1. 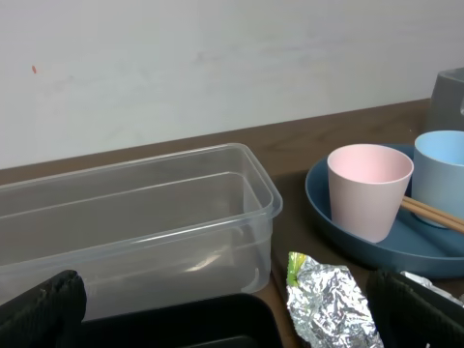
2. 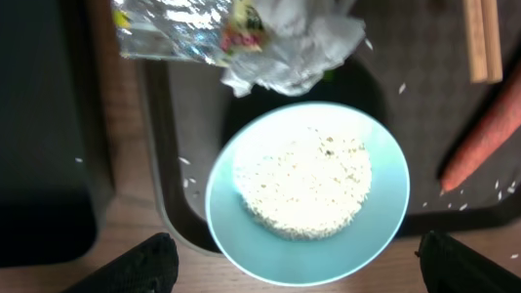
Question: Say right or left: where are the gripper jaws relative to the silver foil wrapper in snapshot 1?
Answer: left

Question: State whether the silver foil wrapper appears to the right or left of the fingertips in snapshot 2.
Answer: left

